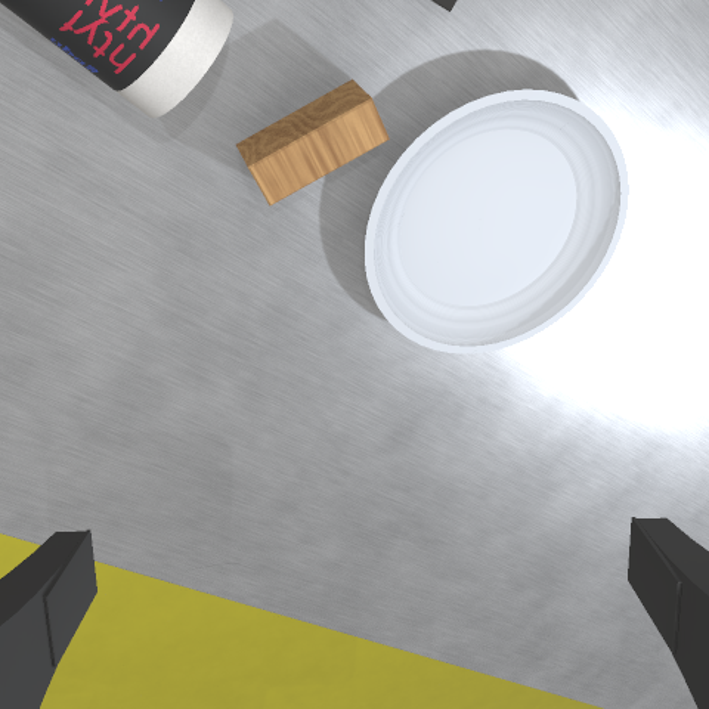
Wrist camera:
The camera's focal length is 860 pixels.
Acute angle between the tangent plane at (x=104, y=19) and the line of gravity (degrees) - 80 degrees
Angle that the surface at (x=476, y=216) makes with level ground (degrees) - 0 degrees
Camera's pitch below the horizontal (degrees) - 52 degrees
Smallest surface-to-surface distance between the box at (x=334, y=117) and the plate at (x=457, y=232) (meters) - 0.015 metres
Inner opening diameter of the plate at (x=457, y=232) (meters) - 0.123 metres
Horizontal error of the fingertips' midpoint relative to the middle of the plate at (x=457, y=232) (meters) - 0.149 metres
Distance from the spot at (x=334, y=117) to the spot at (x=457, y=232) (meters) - 0.097 metres
